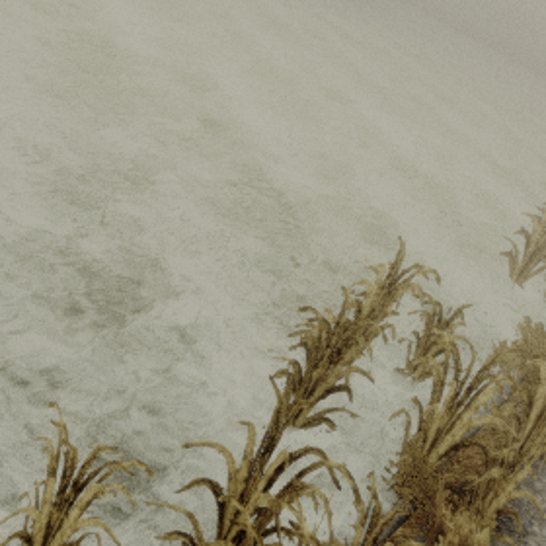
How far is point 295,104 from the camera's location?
1473cm

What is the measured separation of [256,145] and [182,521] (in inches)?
304

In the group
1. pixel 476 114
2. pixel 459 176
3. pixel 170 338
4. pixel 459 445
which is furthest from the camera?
pixel 476 114

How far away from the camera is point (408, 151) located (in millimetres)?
15402

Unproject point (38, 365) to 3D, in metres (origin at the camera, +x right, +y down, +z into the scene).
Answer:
(-1.93, 0.71, 5.64)

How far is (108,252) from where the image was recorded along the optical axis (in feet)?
23.6

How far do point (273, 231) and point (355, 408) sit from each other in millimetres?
3196

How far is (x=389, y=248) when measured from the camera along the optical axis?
405 inches

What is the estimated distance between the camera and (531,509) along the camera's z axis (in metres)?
5.48

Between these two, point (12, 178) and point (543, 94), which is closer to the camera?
point (12, 178)

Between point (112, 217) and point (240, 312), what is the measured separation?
2.00 meters

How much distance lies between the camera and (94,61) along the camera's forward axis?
11.6 m

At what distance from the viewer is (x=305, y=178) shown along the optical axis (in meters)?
11.2

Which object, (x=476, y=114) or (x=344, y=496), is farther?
(x=476, y=114)

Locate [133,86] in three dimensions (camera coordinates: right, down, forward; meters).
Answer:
(-2.58, -3.51, 11.41)

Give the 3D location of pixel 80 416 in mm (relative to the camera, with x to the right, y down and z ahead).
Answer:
(-1500, 1072, 5422)

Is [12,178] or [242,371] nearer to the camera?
[242,371]

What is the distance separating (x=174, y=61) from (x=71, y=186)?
22.1 ft

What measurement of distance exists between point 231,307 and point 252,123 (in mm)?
6116

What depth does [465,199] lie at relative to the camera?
14.0 metres

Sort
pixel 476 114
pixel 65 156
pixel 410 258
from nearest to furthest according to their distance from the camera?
pixel 65 156
pixel 410 258
pixel 476 114
